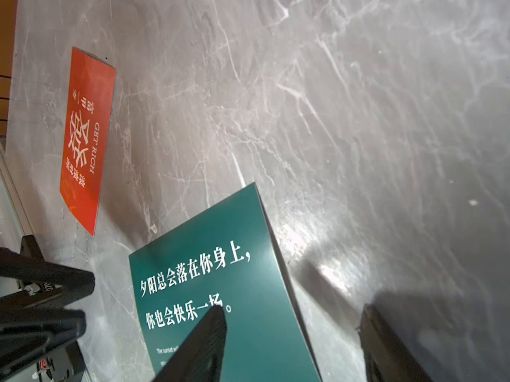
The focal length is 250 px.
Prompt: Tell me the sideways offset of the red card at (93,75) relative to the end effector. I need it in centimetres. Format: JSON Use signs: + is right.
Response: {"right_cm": -17.1}

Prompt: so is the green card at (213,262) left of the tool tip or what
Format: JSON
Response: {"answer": true}

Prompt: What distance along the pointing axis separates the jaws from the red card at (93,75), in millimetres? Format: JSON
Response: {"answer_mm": 164}

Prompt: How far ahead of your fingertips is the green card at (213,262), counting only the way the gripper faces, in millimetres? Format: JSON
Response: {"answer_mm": 45}

